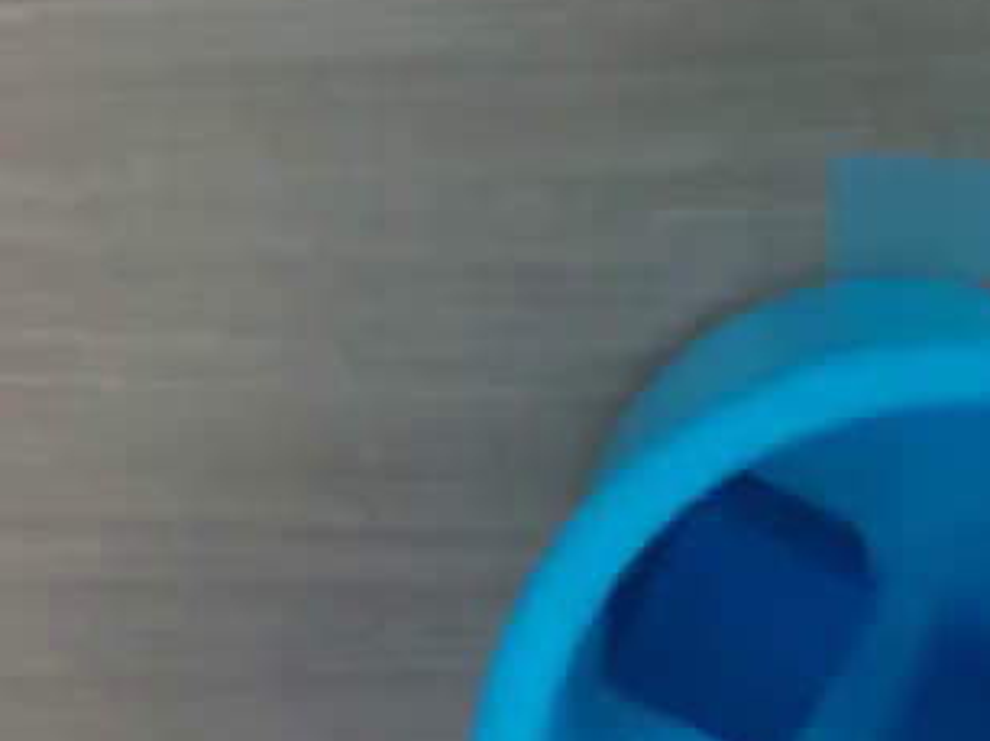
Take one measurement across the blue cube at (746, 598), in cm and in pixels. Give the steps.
Real span ≈ 3.2 cm
Edges: (677, 719), (803, 500)
Span in pixels = √((803 - 677)² + (719 - 500)²) = 253 px
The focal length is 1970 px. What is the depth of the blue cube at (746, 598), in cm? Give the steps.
Depth = focal length × real span / span in pixels = 1970 × 3.2 / 253 = 24.9 cm
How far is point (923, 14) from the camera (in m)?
0.257
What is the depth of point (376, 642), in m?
0.271
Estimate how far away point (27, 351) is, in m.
0.263
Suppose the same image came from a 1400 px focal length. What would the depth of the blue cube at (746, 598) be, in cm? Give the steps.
Depth = focal length × real span / span in pixels = 1400 × 3.2 / 253 = 17.7 cm
